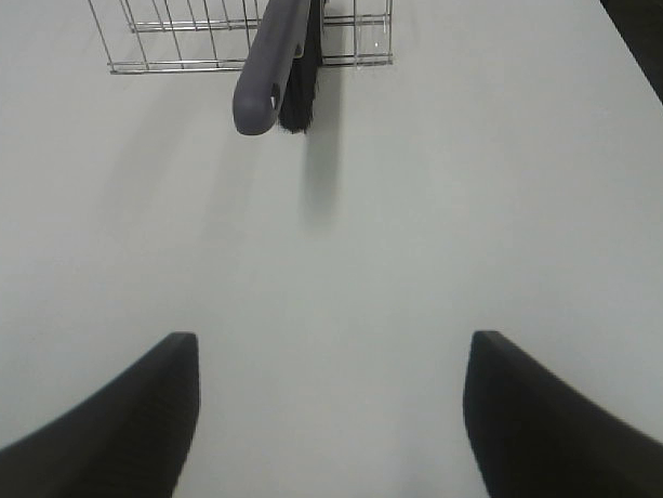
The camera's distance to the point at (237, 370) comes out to 37.1cm.
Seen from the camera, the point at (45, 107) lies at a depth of 54.0cm.
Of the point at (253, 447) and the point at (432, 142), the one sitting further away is the point at (432, 142).
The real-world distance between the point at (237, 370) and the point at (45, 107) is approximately 35.7cm.
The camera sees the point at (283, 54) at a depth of 36.7cm.
